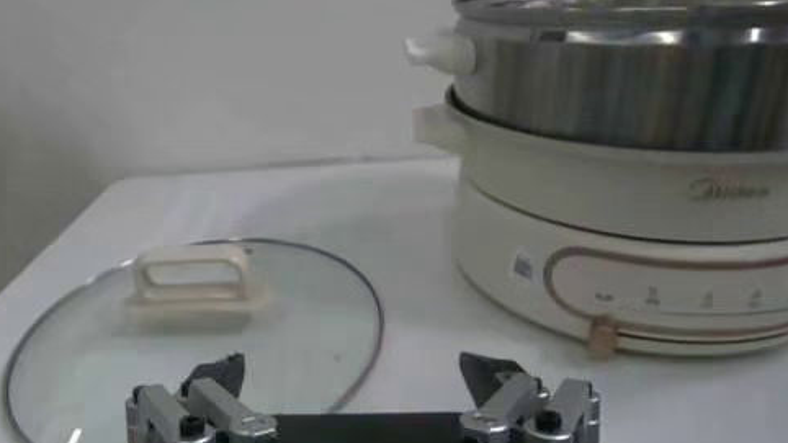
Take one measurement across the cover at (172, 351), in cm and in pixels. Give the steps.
True size ~ 28.3 cm
Opposite edges: (5, 403), (374, 289)
Size in the image = sqrt((374 - 5)**2 + (403 - 289)**2) = 386 px
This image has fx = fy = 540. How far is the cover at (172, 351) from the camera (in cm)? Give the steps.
Distance from the camera = focal length * true size / size in the image = 540 * 28.3 / 386 = 39.6 cm
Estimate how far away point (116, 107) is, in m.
0.73
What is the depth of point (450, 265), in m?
0.49
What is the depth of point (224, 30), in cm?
68.0
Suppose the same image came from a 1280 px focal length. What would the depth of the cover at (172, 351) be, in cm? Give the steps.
Distance from the camera = focal length * true size / size in the image = 1280 * 28.3 / 386 = 93.8 cm
